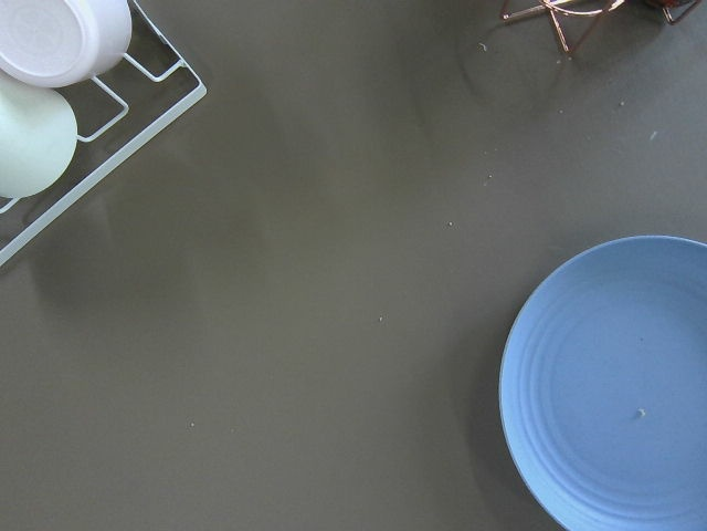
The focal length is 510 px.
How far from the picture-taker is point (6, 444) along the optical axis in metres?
0.39

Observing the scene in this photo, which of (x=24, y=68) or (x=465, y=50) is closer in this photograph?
(x=24, y=68)

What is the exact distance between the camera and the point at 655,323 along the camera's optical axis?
15.10 inches

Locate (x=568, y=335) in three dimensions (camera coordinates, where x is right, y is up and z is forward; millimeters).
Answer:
(160, -50, 384)

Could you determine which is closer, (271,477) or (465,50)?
(271,477)

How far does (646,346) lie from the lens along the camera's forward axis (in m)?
0.38

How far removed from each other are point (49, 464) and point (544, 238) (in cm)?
41.4

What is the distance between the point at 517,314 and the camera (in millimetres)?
392

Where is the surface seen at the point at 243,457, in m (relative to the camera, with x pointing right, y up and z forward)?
(-0.083, -0.141, 0.384)

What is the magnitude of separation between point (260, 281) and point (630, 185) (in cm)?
29.7

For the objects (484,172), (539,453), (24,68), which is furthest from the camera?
(484,172)

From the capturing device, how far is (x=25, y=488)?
0.39 meters

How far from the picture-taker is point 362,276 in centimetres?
39.7

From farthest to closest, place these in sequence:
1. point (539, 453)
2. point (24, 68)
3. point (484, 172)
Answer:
point (484, 172) → point (539, 453) → point (24, 68)

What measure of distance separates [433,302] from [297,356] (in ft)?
0.37

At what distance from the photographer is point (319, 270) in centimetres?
39.8

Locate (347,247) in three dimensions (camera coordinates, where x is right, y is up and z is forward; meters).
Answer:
(-0.005, 0.017, 0.399)

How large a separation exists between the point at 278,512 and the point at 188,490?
7.0 centimetres

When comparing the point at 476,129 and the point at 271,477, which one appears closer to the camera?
the point at 271,477

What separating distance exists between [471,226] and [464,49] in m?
0.14

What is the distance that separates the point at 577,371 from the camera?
0.38 meters

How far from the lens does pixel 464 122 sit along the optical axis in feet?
1.34
